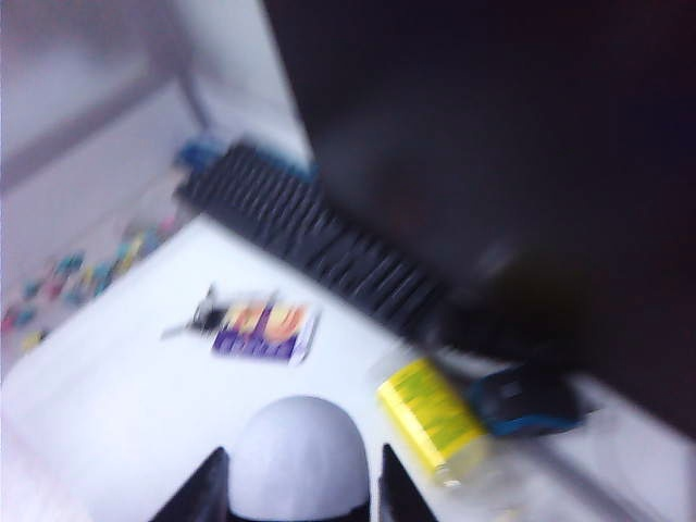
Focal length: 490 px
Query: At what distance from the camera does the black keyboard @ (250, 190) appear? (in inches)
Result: ~27.2in
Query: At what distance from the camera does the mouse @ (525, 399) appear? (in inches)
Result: ~16.3in
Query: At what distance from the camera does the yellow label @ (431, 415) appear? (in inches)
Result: ~16.1in
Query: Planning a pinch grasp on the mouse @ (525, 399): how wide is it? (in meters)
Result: ~0.060m
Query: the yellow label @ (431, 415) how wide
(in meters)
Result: ~0.054m
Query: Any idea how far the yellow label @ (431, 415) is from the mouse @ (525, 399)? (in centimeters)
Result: ~8.1cm
